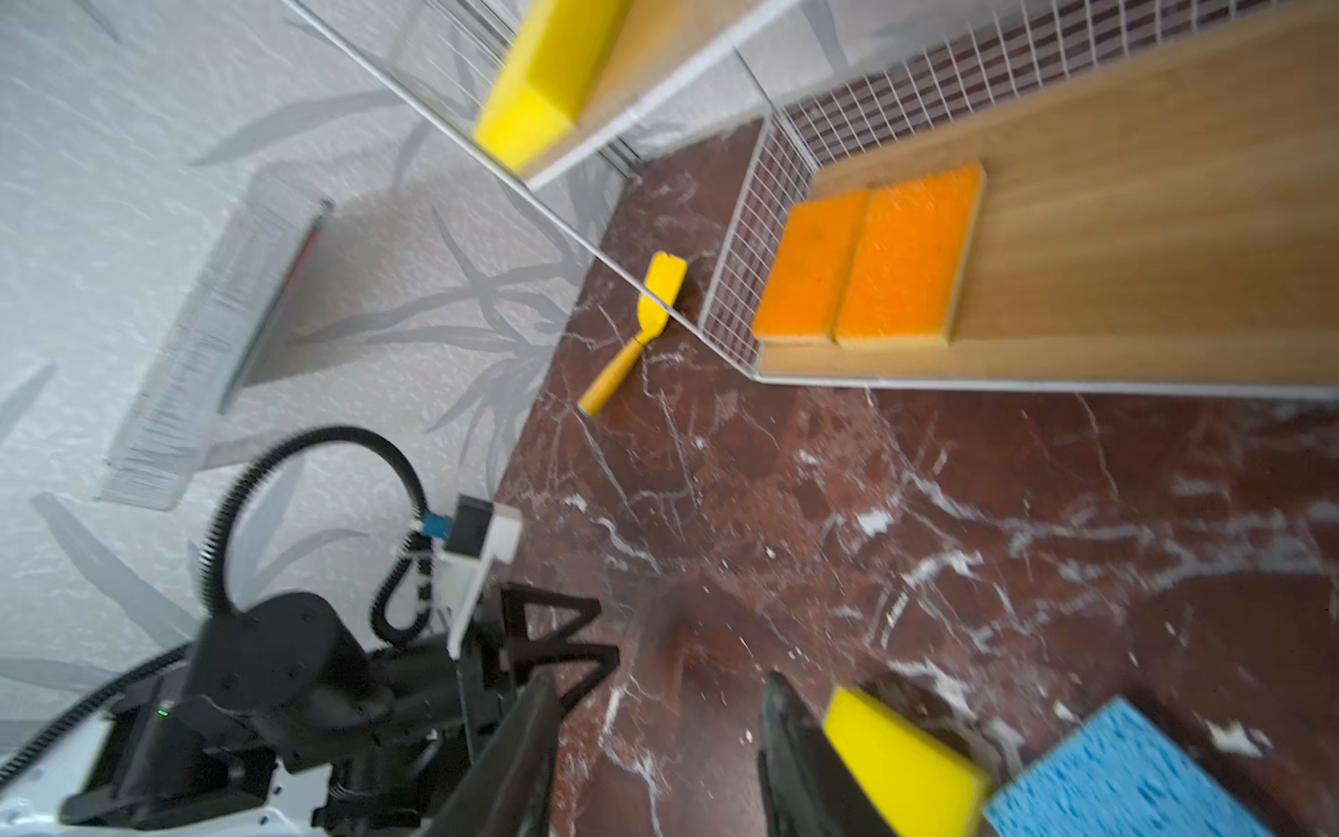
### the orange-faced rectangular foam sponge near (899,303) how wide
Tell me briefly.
Just about 2.9 in.

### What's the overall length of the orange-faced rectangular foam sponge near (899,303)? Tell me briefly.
Looks like 4.7 in.

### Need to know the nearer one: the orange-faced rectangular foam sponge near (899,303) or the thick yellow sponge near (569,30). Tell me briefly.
Pretty sure it's the thick yellow sponge.

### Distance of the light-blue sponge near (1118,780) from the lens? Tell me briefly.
Roughly 7.4 in.

